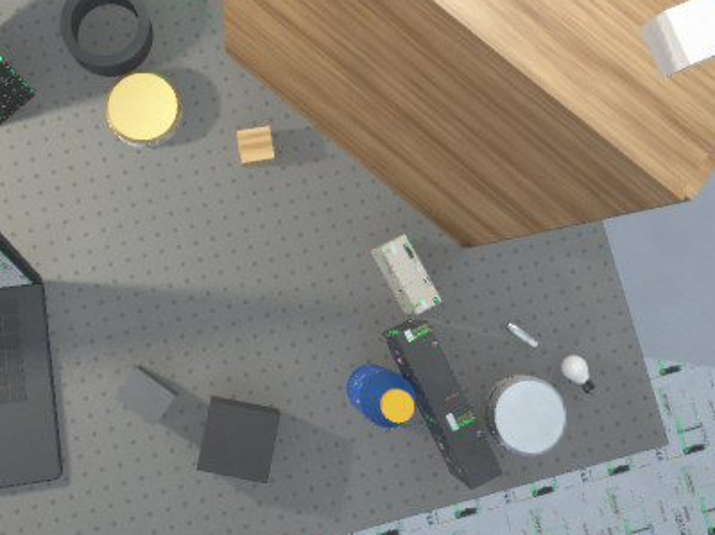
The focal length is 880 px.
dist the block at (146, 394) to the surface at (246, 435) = 12 centimetres.
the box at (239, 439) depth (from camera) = 95 centimetres.
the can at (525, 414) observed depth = 101 centimetres.
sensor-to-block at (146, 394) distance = 95 centimetres.
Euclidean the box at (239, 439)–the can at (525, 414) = 32 centimetres.
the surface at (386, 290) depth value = 103 centimetres.
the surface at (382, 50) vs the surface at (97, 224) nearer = The surface at (382, 50).
